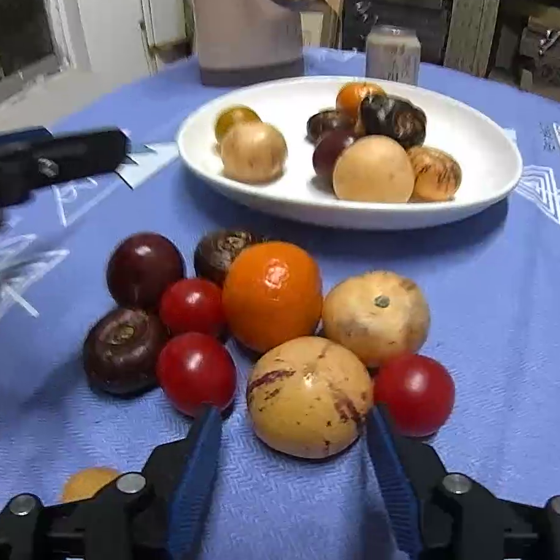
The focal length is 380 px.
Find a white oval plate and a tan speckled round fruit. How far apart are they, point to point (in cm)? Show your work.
White oval plate: at (463, 132), depth ~ 27.6 cm
Tan speckled round fruit: at (310, 392), depth ~ 11.5 cm
Offset in the image plane ~ 23.5 cm
Depth offset = 27.6 - 11.5 = 16.1 cm
Distance = sqrt(offset in the image plane**2 + depth offset**2) = sqrt(23.5**2 + 16.1**2) = 28.5 cm
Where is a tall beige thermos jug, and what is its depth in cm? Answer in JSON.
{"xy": [262, 51], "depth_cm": 40.6}
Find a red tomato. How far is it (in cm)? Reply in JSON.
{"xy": [415, 386], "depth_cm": 12.3}
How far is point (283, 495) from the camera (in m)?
0.12
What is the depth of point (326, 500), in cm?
12.3
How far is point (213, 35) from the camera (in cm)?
39.1
